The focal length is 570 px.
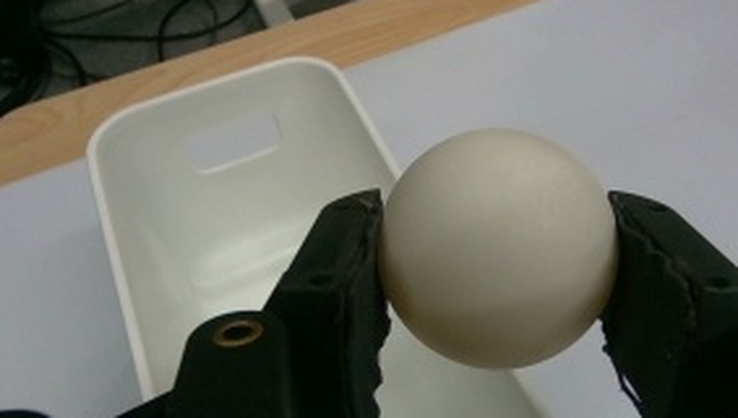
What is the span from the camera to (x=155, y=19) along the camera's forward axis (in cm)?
158.3

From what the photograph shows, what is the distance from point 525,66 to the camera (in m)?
0.367

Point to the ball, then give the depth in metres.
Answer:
(496, 249), 0.081 metres

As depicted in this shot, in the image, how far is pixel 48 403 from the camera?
0.267m

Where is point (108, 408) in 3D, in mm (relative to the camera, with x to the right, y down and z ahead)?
(-113, 88, 262)

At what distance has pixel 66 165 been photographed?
1.165 feet

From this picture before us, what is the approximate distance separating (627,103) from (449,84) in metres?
0.112

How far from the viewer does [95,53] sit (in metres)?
1.525

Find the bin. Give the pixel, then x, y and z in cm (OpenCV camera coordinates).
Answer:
(202, 231), at (-7.8, 1.1, 28.0)

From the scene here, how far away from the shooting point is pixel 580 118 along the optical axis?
1.092 feet

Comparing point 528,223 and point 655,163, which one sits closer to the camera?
point 528,223

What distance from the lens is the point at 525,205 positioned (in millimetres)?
81

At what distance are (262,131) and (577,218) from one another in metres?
0.295

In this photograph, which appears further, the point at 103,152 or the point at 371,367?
the point at 103,152

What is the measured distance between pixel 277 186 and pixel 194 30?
1.390 m

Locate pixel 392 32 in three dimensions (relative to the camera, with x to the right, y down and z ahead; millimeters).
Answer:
(19, -135, 438)

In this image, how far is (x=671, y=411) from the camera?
0.234 feet

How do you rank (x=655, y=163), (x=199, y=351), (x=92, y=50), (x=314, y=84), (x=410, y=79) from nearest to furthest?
(x=199, y=351) → (x=314, y=84) → (x=655, y=163) → (x=410, y=79) → (x=92, y=50)

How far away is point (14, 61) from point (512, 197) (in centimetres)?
166.6
